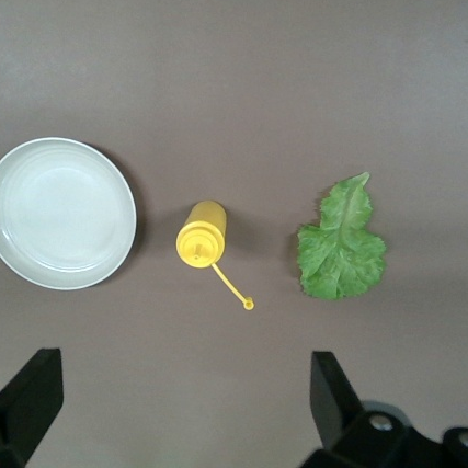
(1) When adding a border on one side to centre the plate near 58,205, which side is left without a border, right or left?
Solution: right
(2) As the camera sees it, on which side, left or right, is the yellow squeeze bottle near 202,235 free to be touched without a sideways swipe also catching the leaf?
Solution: left
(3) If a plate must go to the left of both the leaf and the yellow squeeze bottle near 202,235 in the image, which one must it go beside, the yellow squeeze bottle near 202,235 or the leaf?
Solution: the yellow squeeze bottle
